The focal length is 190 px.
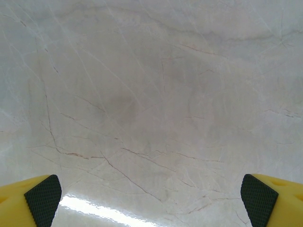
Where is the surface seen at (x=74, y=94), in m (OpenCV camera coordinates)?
(-0.057, -0.015, 0.140)

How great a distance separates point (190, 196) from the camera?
0.158m

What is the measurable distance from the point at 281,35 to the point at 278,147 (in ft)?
0.344

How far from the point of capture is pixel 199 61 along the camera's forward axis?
6.18 inches

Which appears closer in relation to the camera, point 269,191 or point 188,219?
point 269,191

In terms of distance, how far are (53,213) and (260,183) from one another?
9.6 cm

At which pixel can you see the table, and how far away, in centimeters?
[151,94], 15.1 centimeters

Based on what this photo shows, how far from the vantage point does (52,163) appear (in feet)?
0.454

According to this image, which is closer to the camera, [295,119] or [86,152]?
[86,152]

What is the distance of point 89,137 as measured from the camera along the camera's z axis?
0.468 feet

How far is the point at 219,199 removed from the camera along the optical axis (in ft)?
0.534

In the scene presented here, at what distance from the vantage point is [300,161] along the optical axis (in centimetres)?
17.7

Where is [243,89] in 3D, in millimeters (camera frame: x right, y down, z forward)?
(84, -22, 165)

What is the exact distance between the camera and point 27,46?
0.134m

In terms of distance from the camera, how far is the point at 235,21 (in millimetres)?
162

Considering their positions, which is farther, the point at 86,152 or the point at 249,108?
the point at 249,108

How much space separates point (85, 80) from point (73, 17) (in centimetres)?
4.9

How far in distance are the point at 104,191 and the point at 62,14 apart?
0.139 metres
